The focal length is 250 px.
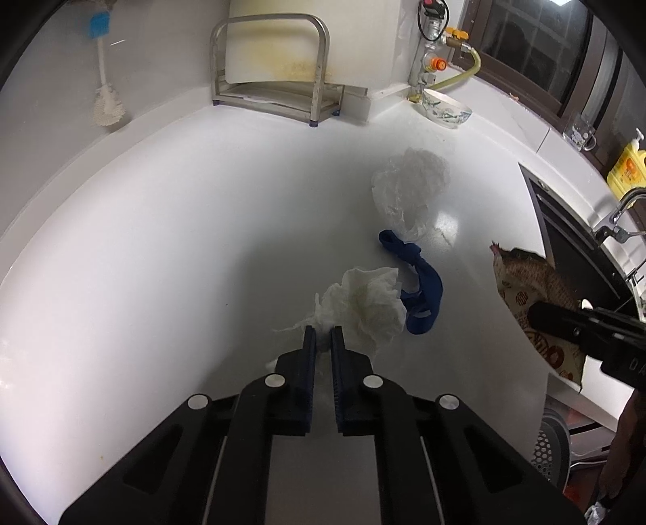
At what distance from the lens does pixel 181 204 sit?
7.59 inches

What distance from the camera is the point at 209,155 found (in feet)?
0.788

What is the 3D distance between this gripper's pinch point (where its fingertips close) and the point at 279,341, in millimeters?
29

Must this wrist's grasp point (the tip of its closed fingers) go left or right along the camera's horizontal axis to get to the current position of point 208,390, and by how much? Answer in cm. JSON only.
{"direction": "left", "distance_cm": 6.5}

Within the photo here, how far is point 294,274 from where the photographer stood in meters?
0.169

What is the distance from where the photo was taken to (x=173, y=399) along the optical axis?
11.0 centimetres

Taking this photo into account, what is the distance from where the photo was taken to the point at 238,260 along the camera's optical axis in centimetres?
16.9

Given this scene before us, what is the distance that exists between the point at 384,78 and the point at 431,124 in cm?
24.3

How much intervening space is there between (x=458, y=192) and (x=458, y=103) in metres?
0.347

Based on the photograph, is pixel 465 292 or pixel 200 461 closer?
pixel 200 461

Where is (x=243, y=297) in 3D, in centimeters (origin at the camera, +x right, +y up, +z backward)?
(-5.2, -1.7, -15.4)

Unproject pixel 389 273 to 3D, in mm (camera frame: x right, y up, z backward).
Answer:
(39, -1, -141)

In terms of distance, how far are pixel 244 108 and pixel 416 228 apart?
1.125 feet

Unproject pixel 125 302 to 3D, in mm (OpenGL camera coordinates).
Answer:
(-142, -23, -136)

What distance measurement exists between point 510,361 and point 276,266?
20.1cm

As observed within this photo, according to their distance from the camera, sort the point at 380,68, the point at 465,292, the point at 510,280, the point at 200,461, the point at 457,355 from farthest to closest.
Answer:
the point at 380,68 → the point at 465,292 → the point at 457,355 → the point at 510,280 → the point at 200,461

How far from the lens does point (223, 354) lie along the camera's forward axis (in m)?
0.131

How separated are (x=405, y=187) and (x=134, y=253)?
228 millimetres

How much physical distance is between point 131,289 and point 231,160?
16.8 centimetres

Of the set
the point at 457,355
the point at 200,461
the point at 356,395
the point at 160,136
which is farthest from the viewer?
the point at 160,136

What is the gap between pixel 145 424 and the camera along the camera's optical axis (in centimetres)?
9.6

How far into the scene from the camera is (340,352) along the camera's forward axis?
9.8 centimetres

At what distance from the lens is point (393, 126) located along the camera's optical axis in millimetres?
350

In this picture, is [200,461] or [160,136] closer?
[200,461]

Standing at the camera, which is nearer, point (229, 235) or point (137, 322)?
point (137, 322)

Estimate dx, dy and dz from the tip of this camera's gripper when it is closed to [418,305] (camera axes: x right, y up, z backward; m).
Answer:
(0.065, 0.012, -0.027)

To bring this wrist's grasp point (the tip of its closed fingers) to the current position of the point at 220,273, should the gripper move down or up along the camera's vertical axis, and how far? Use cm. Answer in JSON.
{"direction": "up", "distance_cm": 3.3}
